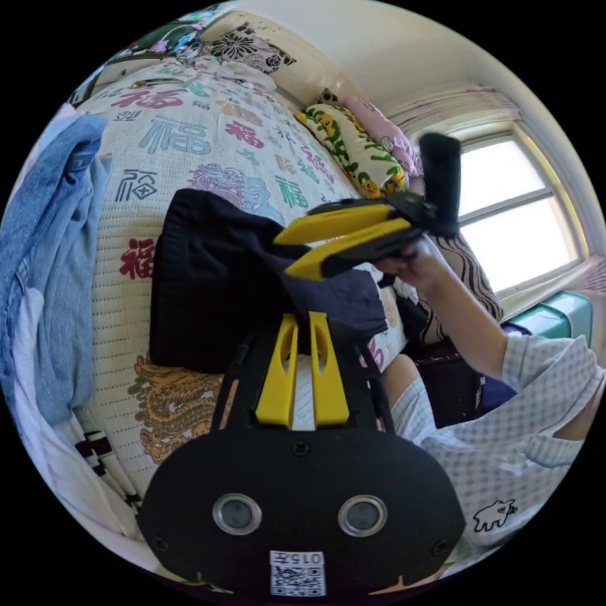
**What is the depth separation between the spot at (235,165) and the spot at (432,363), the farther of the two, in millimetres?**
440

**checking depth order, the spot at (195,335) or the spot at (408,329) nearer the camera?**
spot at (195,335)

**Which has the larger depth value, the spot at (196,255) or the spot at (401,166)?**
spot at (401,166)

